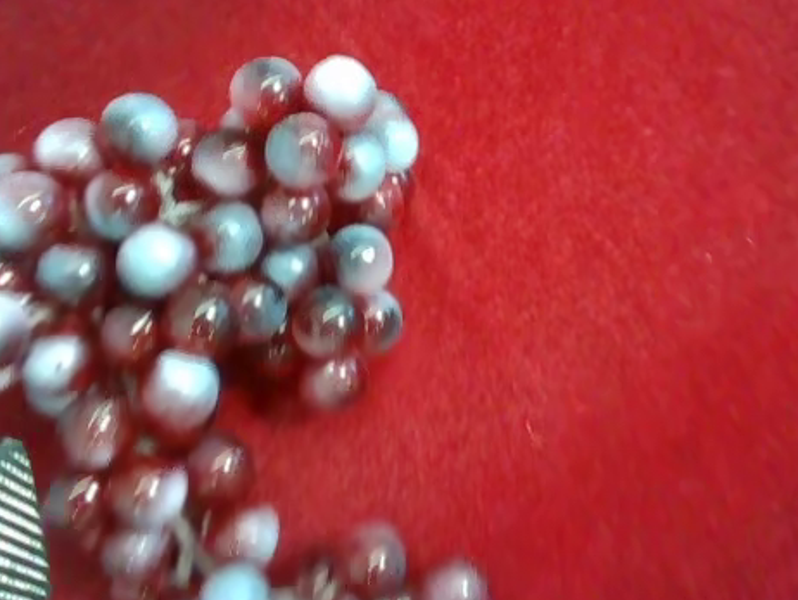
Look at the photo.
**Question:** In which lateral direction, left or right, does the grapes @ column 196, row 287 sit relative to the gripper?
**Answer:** left

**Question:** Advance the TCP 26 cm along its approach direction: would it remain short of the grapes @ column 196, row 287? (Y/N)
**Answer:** N.

